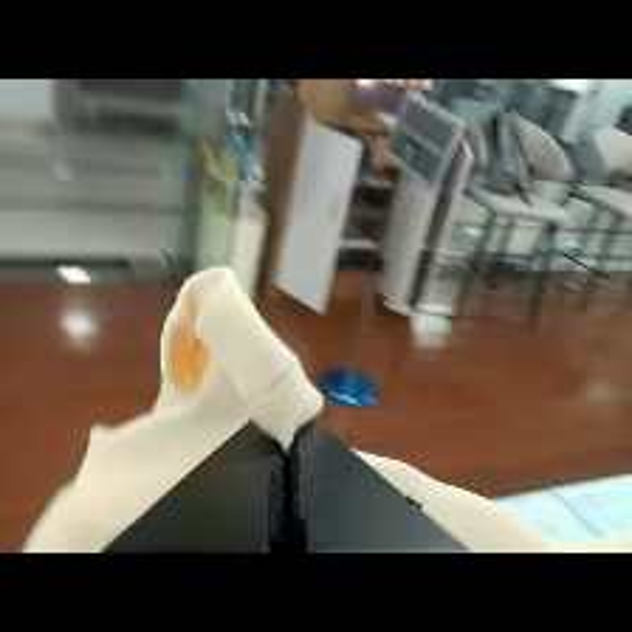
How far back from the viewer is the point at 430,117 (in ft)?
6.034

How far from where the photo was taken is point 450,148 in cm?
180.8

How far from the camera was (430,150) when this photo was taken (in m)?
1.855

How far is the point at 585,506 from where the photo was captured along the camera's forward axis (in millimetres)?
1142

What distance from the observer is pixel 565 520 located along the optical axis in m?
1.100
